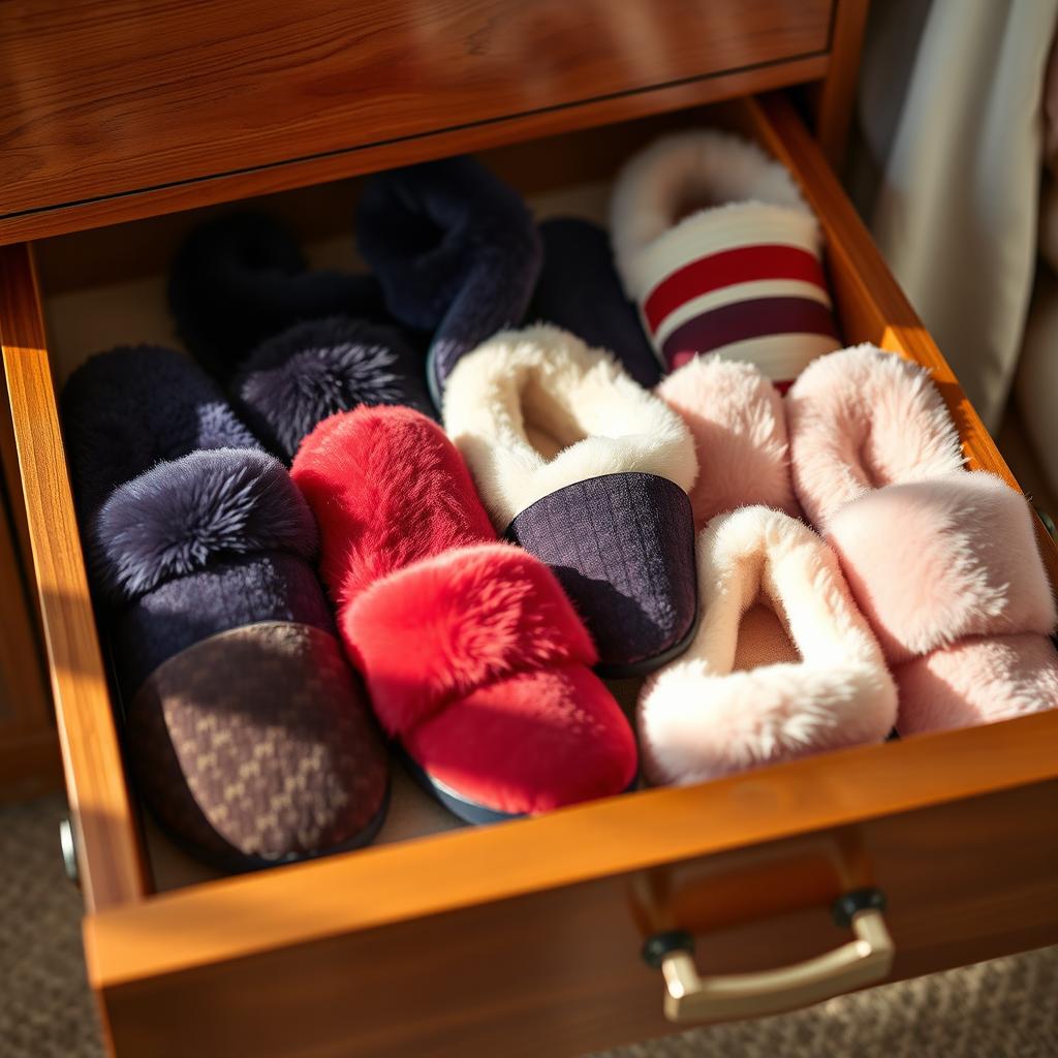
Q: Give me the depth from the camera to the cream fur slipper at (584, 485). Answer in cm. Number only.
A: 92.6
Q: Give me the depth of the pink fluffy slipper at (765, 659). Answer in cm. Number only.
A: 91.5
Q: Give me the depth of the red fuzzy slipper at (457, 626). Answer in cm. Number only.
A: 84.4
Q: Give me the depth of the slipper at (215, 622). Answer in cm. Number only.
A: 86.0
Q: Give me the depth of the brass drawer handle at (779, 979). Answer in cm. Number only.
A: 78.4
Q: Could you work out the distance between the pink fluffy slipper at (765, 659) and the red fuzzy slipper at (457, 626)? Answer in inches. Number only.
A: 6.5
